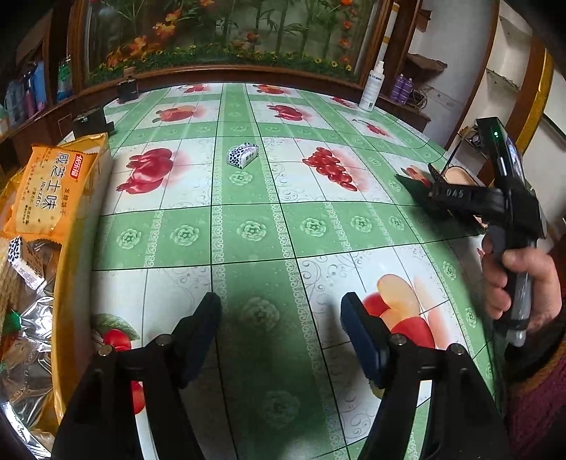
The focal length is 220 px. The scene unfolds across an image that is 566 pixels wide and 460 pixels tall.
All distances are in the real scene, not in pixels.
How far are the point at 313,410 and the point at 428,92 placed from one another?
1.970 metres

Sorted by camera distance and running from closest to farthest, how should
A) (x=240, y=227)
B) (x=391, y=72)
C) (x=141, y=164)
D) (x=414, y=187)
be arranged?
(x=240, y=227)
(x=141, y=164)
(x=414, y=187)
(x=391, y=72)

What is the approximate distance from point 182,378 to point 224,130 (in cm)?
30.0

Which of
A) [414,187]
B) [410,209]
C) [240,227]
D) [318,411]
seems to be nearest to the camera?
[318,411]

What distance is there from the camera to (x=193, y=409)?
3.26 inches

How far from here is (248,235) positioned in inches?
6.52

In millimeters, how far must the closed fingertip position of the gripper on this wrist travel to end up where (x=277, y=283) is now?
14

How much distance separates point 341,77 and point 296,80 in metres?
0.323

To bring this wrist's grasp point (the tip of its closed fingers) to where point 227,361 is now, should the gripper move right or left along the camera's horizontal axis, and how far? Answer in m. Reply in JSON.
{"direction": "left", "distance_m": 0.030}

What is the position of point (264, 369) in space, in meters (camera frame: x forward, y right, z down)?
(0.107, -0.010, 0.074)

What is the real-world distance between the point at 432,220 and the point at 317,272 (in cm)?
19.3

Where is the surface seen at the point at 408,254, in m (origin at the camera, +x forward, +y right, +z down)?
(0.184, 0.123, 0.016)

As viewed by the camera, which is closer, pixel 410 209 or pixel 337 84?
pixel 410 209

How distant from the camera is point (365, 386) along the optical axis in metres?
0.105

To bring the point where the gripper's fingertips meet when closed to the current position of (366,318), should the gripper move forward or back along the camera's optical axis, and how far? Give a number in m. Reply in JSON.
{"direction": "back", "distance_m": 0.040}

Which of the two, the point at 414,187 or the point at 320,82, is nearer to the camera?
the point at 414,187

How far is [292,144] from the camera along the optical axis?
274mm

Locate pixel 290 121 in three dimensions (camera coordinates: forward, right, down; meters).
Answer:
(0.339, 0.017, -0.202)

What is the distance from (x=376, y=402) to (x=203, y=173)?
0.799 feet

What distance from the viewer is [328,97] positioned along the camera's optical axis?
21.15 inches

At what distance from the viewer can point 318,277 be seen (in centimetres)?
15.3

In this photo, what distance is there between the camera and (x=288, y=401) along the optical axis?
0.096 metres

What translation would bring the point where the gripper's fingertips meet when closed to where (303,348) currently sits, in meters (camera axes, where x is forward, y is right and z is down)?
(-0.012, 0.013, 0.031)

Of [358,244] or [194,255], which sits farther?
[358,244]

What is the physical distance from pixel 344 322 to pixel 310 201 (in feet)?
0.406

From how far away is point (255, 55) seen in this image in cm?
90.1

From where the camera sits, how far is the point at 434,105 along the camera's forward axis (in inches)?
44.37
